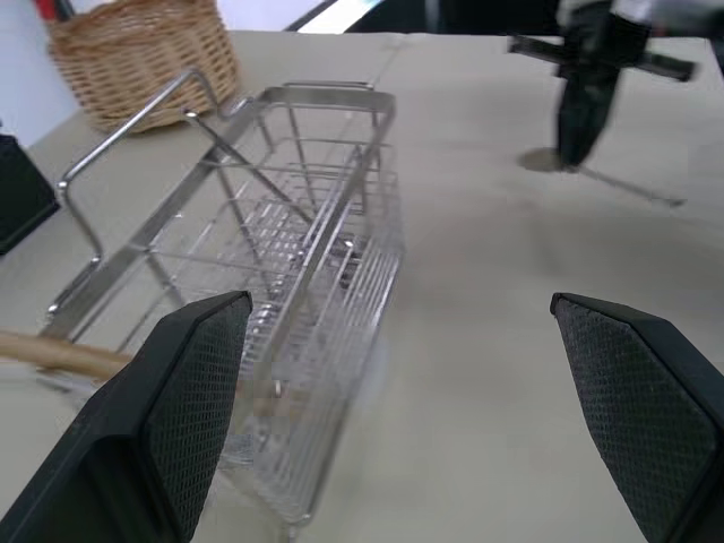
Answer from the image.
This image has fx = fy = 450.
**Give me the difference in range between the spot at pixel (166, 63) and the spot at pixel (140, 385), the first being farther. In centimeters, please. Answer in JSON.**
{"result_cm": 43.7}

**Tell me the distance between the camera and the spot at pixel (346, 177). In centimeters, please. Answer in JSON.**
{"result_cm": 20.5}

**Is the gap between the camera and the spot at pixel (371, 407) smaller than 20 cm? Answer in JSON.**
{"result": false}

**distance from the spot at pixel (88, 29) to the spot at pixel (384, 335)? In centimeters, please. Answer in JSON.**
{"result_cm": 54.0}

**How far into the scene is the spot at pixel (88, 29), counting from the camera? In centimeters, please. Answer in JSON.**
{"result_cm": 54.0}

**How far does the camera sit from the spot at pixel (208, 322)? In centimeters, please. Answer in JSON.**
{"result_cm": 7.7}

